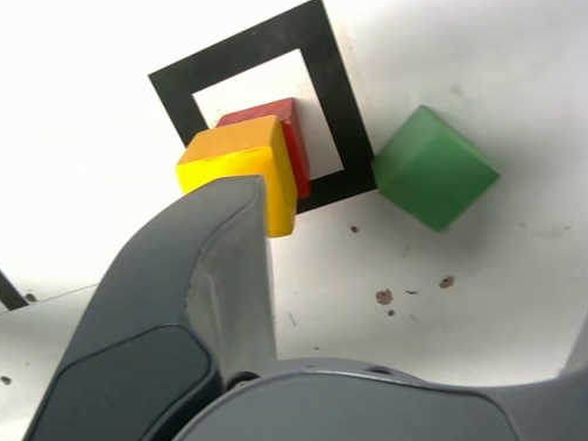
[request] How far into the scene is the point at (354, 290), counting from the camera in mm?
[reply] Roughly 303mm from the viewpoint.
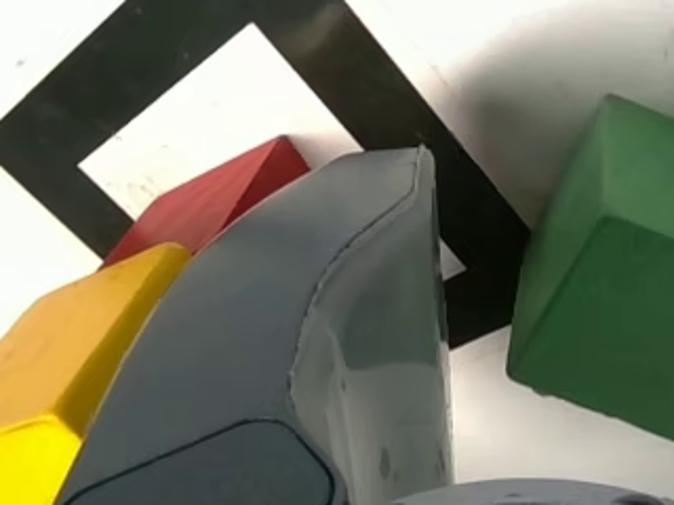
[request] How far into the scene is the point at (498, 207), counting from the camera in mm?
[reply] Roughly 172mm from the viewpoint.
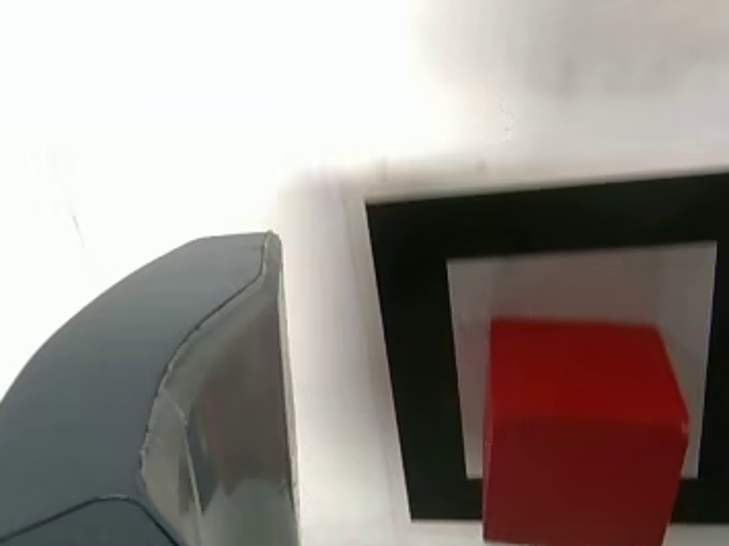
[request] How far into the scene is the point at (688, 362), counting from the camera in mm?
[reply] Roughly 210mm from the viewpoint.
